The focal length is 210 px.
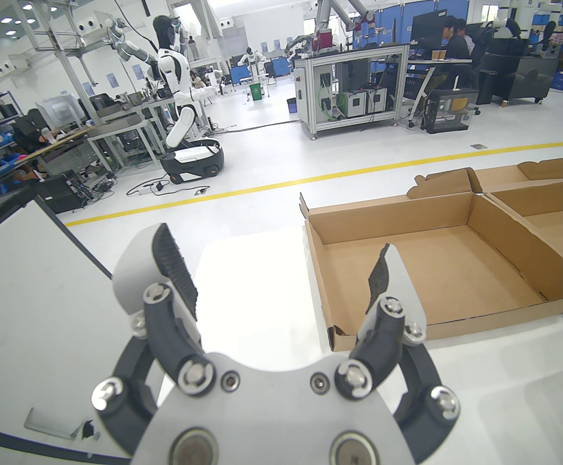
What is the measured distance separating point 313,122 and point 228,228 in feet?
6.591

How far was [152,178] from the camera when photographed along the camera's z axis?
9.198ft

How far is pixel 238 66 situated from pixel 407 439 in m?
7.827

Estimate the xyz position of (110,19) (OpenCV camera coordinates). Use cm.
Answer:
(-200.6, -263.7, 225.4)

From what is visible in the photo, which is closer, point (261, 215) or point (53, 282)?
point (53, 282)

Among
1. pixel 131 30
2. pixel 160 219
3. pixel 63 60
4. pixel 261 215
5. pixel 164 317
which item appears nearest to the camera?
pixel 164 317

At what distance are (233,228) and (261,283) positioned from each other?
4.422 feet

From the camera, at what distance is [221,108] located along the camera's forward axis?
5.336 metres

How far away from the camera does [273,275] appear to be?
15.55 inches

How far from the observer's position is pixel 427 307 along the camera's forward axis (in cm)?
28.9

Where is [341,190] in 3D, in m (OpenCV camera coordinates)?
(0.574, -0.385, 1.816)

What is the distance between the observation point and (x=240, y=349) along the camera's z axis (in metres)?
0.299

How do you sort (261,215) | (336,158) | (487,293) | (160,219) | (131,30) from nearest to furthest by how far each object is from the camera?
(487,293) < (261,215) < (160,219) < (336,158) < (131,30)

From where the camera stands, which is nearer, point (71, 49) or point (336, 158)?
point (336, 158)

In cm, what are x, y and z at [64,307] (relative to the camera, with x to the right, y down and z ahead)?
(-43.8, 15.0, 40.9)

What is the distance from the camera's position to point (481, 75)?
9.249ft

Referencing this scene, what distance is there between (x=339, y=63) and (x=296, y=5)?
3.644 meters

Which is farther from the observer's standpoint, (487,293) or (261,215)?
(261,215)

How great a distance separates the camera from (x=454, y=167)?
1.805 metres

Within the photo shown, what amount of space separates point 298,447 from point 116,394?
0.183ft

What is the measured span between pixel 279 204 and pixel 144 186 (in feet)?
6.381

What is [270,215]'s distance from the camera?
5.714ft

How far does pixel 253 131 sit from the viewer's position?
11.744 feet
